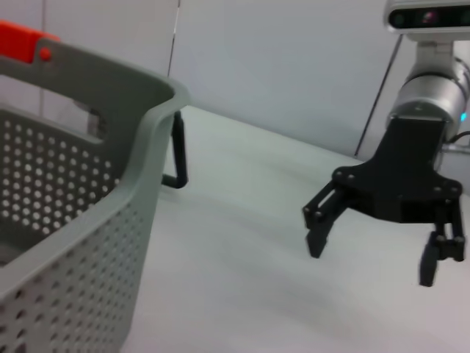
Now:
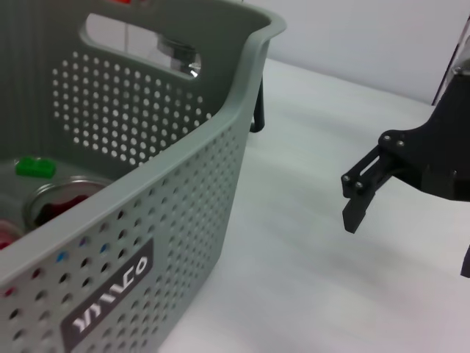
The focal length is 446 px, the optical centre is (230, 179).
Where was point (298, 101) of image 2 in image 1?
[226, 153]
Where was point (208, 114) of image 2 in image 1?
[116, 179]
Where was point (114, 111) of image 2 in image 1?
[16, 173]
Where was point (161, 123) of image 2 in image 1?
[67, 186]
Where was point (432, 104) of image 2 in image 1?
[355, 155]
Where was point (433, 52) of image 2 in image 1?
[353, 108]
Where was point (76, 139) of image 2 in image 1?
out of view
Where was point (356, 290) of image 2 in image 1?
out of view
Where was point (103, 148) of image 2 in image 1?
[4, 211]
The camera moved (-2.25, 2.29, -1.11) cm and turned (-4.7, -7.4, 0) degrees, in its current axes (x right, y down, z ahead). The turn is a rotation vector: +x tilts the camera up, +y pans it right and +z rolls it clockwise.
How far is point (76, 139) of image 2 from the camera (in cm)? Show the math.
In image 1: out of view, so can't triangulate
Estimated depth ≈ 40.9 cm
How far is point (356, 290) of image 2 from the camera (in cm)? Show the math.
In image 1: out of view, so can't triangulate
Estimated depth ≈ 35.9 cm
